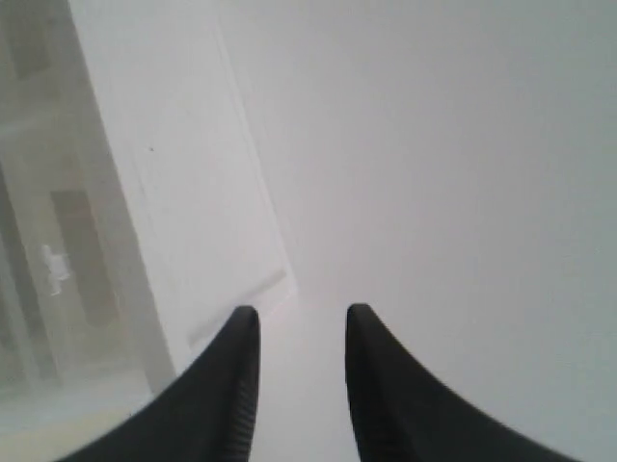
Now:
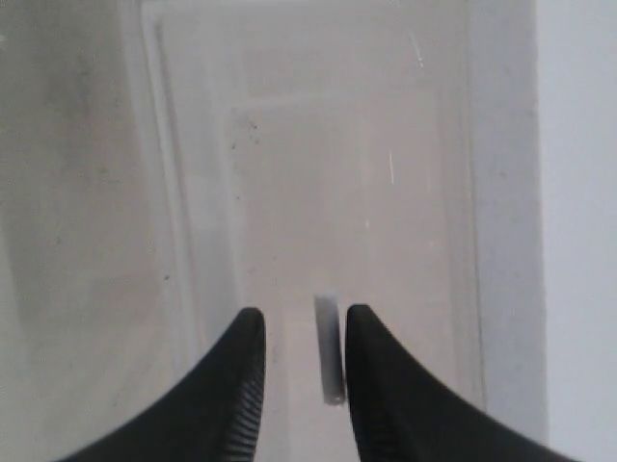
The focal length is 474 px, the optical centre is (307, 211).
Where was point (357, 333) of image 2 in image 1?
on the gripper
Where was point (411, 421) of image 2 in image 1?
on the gripper
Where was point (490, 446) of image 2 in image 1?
on the gripper
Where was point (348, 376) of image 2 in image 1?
on the gripper
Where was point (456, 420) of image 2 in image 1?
on the gripper
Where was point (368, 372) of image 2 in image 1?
on the gripper
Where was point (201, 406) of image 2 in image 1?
on the gripper
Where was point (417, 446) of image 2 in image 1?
on the gripper
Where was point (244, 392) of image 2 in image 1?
on the gripper
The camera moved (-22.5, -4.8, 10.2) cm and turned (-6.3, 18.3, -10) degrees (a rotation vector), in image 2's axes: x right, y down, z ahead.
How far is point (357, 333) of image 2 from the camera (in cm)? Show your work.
Match in image 1: it moves with the camera, so can't triangulate
Depth by eye: about 10.1 cm
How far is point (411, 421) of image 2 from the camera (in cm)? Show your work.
Match in image 1: it moves with the camera, so can't triangulate
Depth by eye: about 6.9 cm
